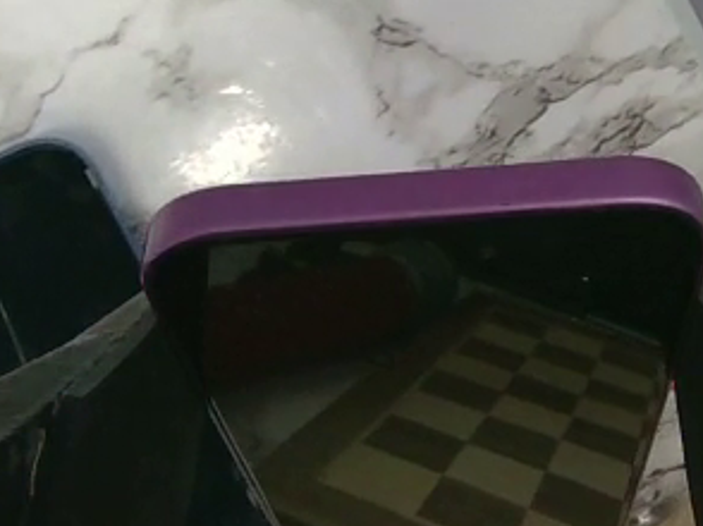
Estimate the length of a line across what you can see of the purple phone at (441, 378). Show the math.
Physical span ≈ 6.5 cm
Edge pixels: (210, 396), (666, 362)
Span in pixels = sqrt((666 - 210)^2 + (396 - 362)^2) = 457 px
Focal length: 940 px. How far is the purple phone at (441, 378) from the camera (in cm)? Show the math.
Depth = focal length * physical span / span in pixels = 940 * 6.5 / 457 = 13.4 cm
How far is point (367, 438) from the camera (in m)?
0.143
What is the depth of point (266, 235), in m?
0.108
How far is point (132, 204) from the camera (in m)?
0.241
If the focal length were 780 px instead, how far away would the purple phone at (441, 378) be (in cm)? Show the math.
Depth = focal length * physical span / span in pixels = 780 * 6.5 / 457 = 11.1 cm
